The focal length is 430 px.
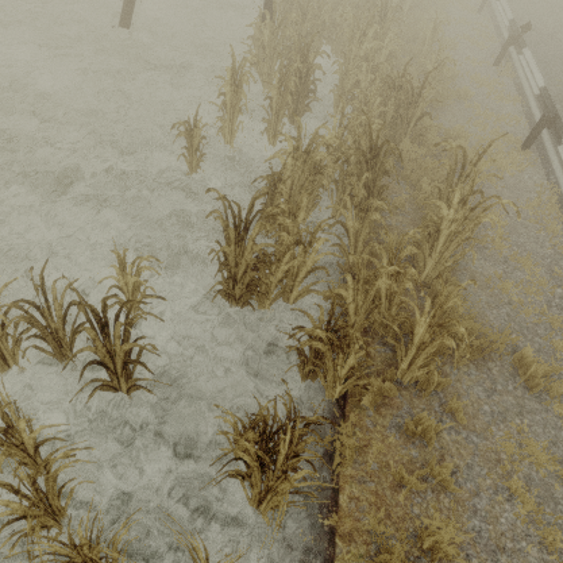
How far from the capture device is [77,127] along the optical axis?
8648mm

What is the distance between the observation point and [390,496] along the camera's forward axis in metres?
4.60

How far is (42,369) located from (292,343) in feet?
10.7

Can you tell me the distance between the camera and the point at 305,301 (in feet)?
21.8

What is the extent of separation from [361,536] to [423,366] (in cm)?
239

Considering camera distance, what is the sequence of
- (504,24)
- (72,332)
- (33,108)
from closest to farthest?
(72,332) → (33,108) → (504,24)

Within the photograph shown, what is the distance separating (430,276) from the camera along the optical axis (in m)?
6.91

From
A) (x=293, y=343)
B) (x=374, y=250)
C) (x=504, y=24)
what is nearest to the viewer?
(x=293, y=343)

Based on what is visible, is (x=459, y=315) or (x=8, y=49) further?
(x=8, y=49)

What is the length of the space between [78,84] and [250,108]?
384 centimetres

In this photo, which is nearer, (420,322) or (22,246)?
(420,322)

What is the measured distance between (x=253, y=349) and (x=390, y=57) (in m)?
9.63

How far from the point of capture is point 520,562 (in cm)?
438

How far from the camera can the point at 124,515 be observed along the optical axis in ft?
13.9

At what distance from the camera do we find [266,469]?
3.54m

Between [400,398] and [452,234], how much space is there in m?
2.42

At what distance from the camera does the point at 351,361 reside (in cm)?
484

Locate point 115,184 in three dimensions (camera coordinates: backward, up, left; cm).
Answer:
(-770, 170, 298)

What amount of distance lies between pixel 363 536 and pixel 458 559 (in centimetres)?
90

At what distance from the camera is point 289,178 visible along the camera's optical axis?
22.8 ft

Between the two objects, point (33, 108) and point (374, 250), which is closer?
point (374, 250)

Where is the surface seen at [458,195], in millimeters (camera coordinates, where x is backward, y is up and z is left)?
(-5903, 1087, -2275)

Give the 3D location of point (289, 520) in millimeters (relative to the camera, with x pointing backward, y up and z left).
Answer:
(-4491, -2606, -82)
